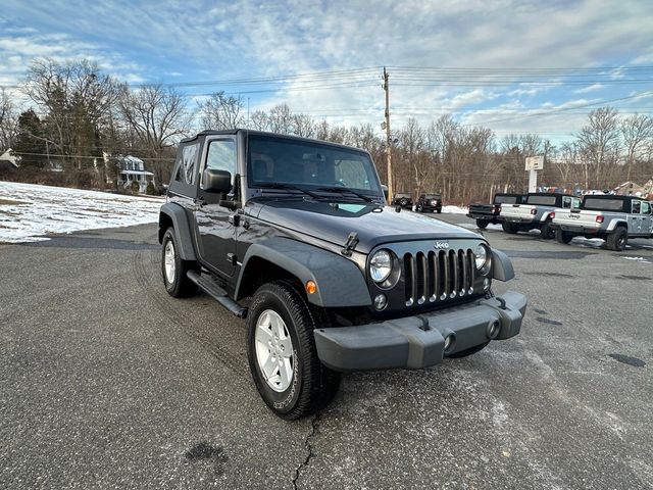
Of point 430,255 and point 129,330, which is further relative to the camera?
point 129,330

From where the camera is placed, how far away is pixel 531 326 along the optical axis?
15.1 ft

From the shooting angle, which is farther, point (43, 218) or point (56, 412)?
point (43, 218)

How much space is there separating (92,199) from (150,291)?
22.0 m

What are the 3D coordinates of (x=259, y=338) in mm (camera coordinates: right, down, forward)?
(-482, 673, 2709)

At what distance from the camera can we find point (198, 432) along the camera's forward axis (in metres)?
2.32

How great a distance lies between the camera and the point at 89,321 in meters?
4.08

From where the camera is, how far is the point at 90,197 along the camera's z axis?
24750mm

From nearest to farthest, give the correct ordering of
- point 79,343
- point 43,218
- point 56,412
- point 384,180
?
point 56,412 < point 79,343 < point 43,218 < point 384,180

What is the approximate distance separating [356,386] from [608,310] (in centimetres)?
454

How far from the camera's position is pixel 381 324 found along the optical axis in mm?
2232

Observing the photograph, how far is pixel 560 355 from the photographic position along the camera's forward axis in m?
3.77

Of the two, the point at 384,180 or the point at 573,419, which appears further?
the point at 384,180

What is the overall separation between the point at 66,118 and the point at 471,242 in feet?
183

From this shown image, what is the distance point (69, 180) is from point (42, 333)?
39.1 meters

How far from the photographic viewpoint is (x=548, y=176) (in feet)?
230

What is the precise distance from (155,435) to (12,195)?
23288 millimetres

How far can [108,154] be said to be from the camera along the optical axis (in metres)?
45.3

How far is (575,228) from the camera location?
1318cm

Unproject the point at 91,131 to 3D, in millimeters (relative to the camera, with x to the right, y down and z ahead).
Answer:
(-28327, -13703, 45250)

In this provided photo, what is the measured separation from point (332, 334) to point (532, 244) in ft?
43.4

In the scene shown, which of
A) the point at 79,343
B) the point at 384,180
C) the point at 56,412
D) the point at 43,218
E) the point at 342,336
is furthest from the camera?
the point at 384,180

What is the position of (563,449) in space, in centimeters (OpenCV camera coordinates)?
(147, 126, 232)
